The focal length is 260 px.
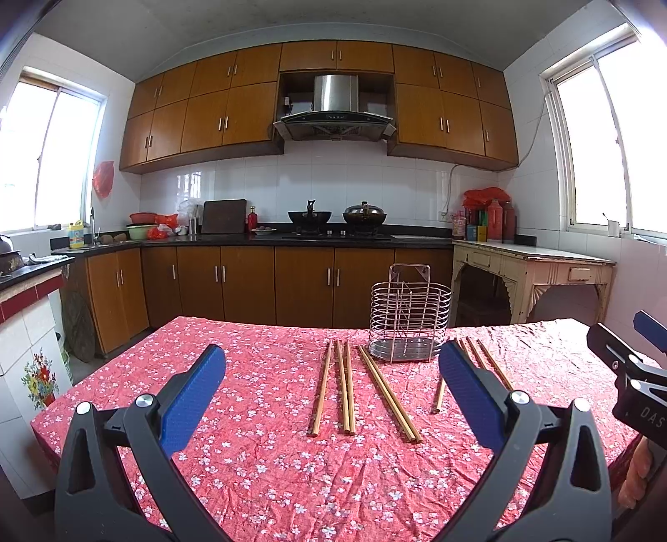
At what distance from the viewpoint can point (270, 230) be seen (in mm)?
2029

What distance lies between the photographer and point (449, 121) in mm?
1591

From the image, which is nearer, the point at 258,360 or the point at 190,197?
the point at 258,360

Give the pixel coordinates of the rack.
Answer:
[409,317]

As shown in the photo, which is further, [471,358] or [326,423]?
[471,358]

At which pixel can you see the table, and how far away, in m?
(259, 459), 0.213 m

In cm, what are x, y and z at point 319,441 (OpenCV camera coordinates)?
(-1.5, 19.7, 25.1)

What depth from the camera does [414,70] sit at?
1.516m

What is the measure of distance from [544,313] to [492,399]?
1.296 meters

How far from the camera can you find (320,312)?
1.660 metres

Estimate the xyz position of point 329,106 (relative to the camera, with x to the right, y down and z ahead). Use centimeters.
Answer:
(-2.8, -122.1, 163.7)

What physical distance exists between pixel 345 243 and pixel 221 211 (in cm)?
120.0

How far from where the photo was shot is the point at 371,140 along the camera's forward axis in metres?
1.983

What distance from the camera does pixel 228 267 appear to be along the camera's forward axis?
5.294 feet

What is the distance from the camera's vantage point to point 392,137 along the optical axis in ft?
5.834

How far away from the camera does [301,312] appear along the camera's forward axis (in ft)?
5.451

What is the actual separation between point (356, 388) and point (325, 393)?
47mm

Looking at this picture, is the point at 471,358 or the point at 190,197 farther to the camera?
the point at 190,197

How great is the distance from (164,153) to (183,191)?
0.479m
